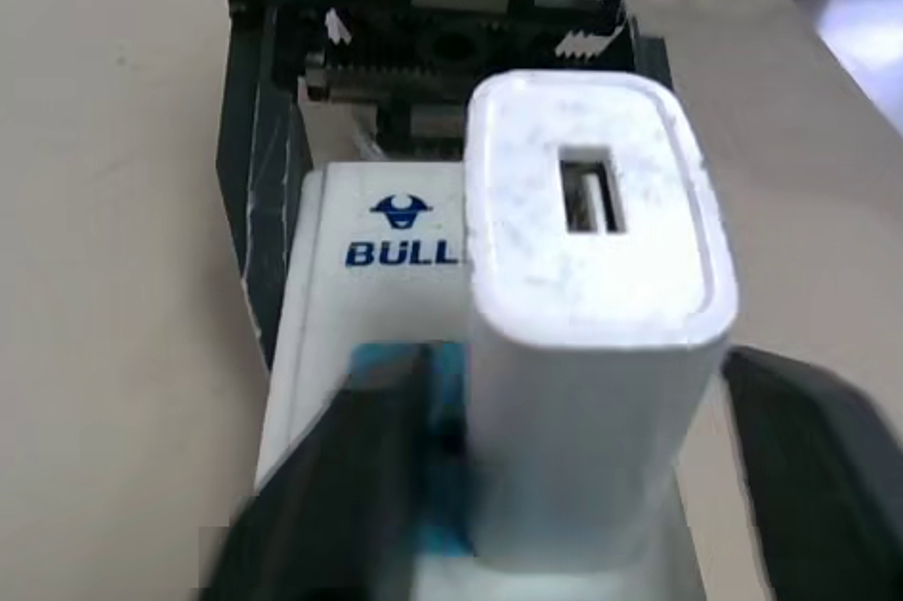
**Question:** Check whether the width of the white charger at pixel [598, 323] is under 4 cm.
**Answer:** yes

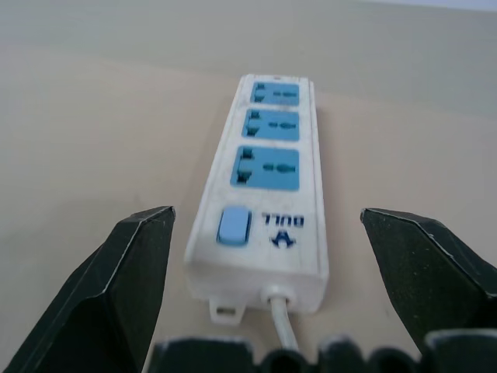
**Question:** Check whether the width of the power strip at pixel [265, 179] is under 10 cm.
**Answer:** yes

